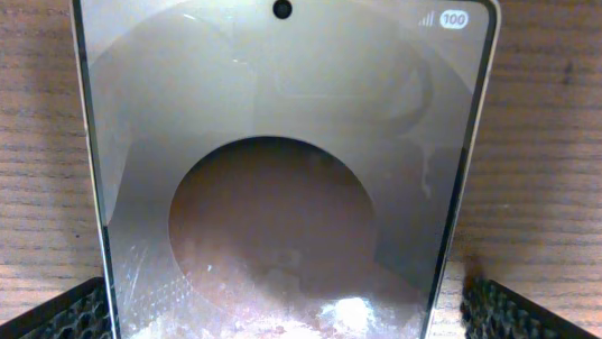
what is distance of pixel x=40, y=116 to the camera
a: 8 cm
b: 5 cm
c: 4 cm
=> a
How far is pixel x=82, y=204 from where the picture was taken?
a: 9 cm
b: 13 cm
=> a
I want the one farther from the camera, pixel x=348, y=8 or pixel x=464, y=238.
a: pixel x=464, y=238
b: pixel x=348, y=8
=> a
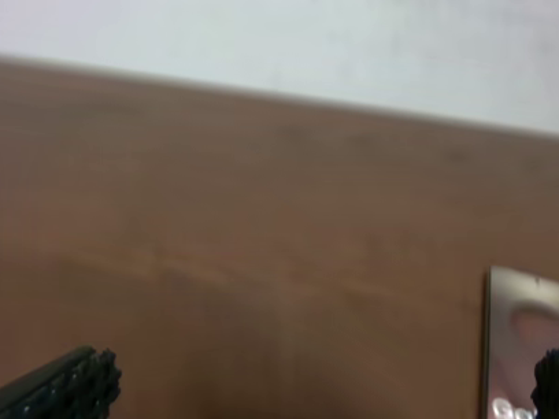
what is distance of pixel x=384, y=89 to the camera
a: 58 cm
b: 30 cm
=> a
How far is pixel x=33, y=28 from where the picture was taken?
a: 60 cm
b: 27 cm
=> a
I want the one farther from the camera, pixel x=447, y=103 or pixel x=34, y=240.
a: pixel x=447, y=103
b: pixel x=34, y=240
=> a
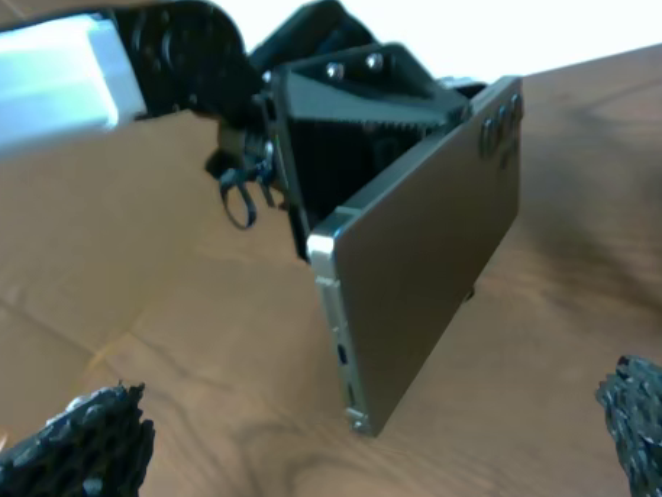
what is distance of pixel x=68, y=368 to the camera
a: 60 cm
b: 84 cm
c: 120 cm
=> b
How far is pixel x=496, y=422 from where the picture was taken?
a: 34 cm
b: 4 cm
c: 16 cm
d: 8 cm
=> a
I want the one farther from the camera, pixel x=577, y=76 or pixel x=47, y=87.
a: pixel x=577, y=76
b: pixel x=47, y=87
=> a
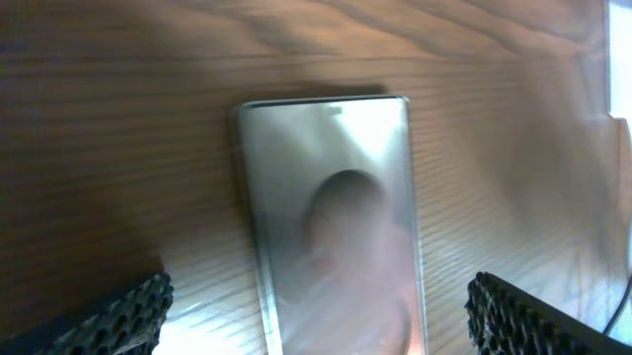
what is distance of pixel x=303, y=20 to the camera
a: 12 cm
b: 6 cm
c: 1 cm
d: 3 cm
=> a
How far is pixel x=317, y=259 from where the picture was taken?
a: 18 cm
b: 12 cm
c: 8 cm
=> b
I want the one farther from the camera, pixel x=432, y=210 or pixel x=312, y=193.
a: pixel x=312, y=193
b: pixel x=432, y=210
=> b
